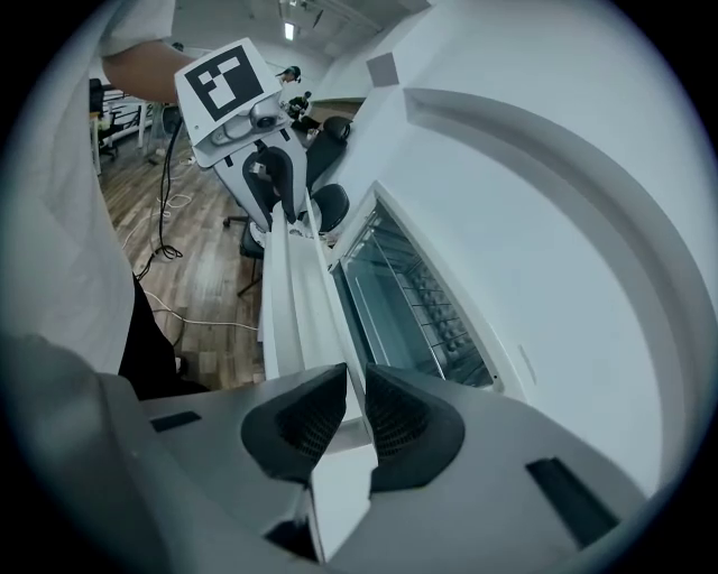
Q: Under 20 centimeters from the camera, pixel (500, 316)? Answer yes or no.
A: No.
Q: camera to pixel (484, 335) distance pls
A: 13.2 centimeters.
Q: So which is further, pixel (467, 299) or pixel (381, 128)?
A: Pixel (381, 128).
